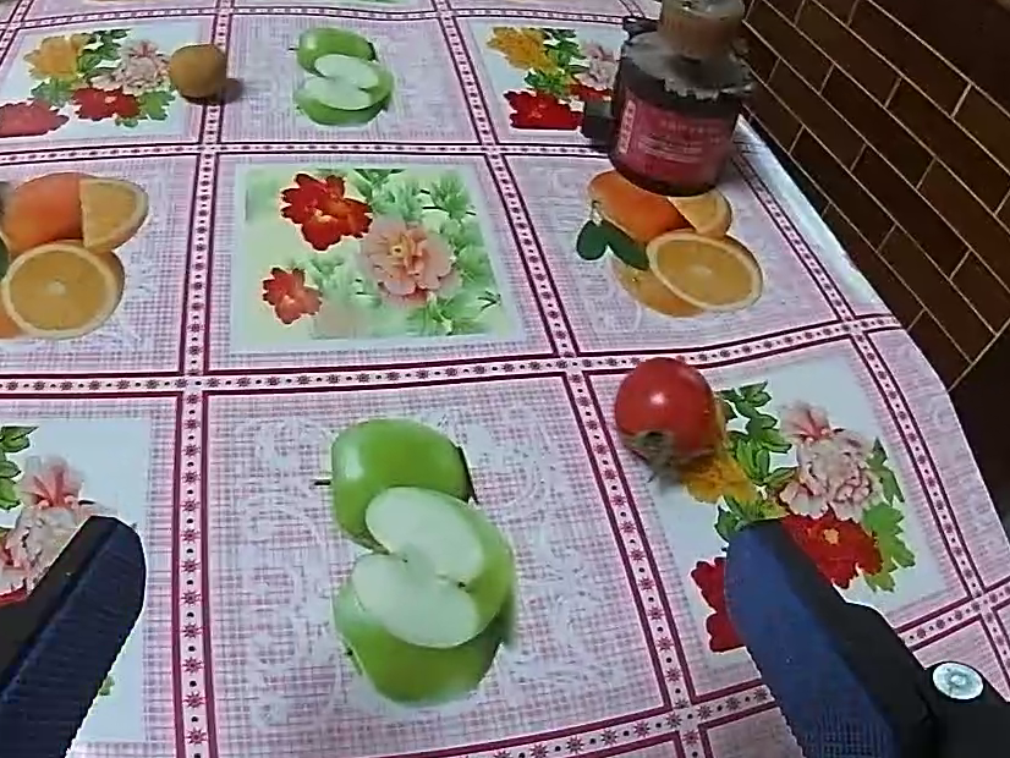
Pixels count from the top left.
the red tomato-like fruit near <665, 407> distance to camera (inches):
8.4
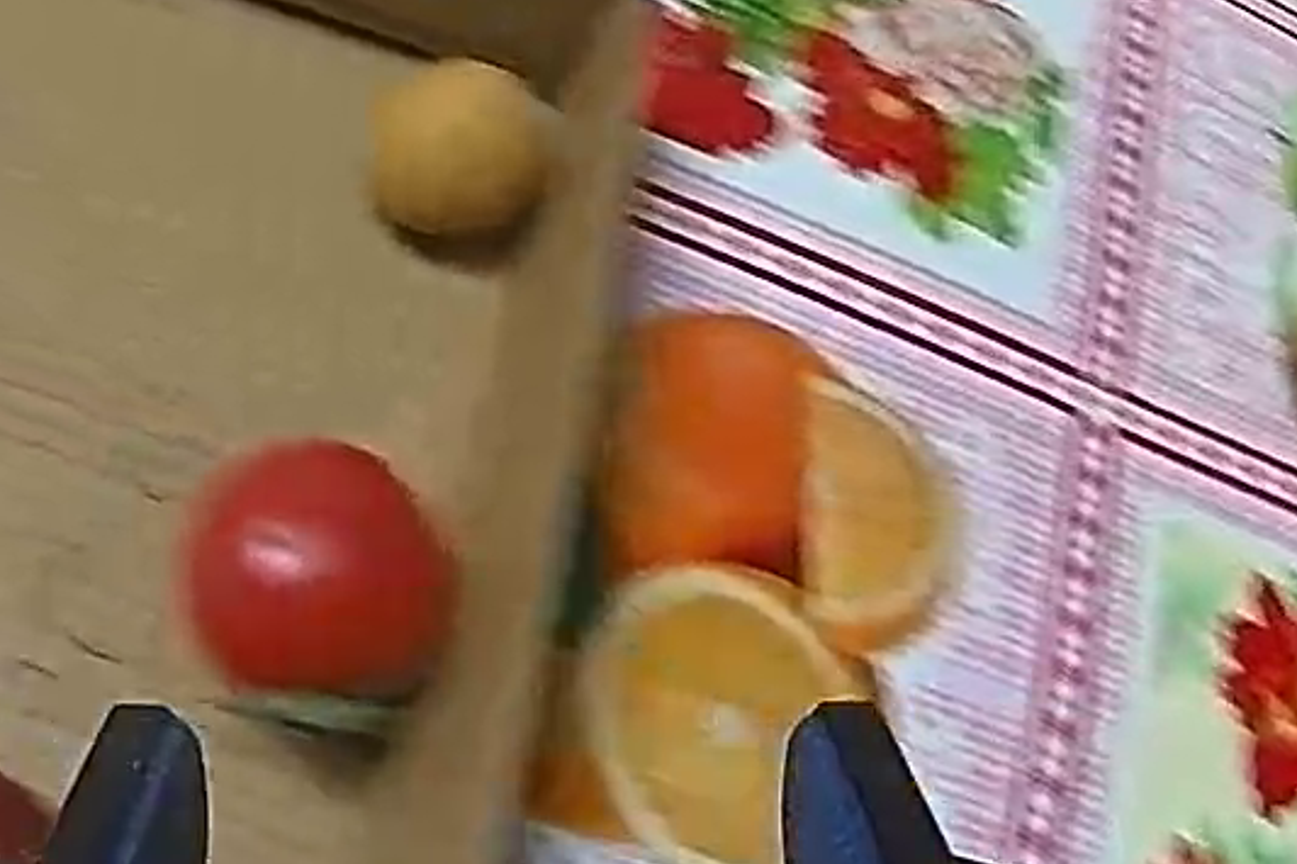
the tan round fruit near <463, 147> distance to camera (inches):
8.6
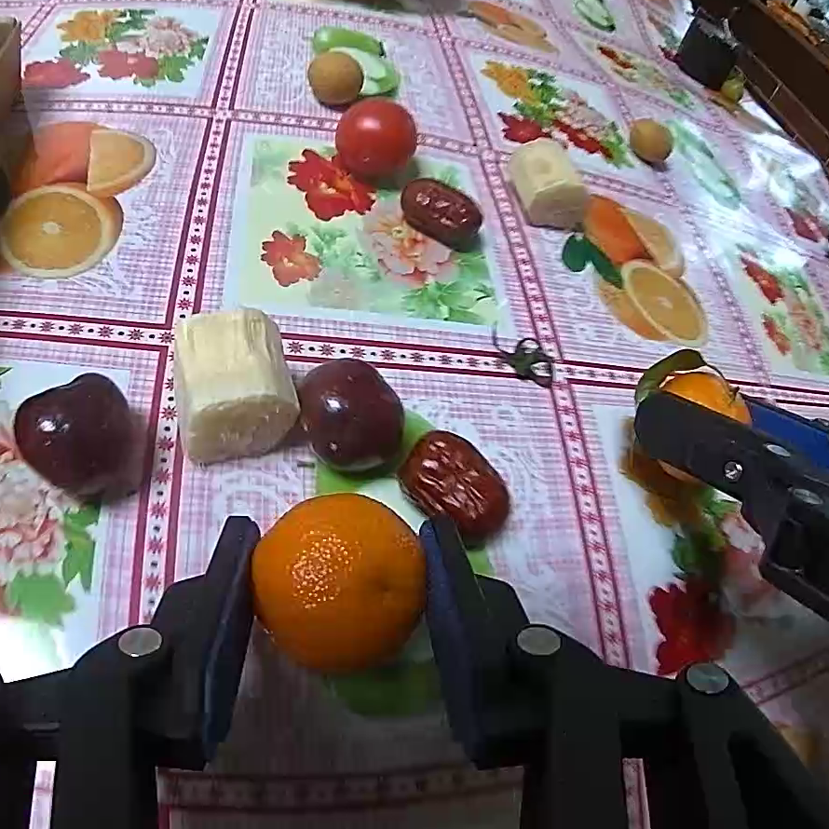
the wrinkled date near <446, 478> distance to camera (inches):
5.5
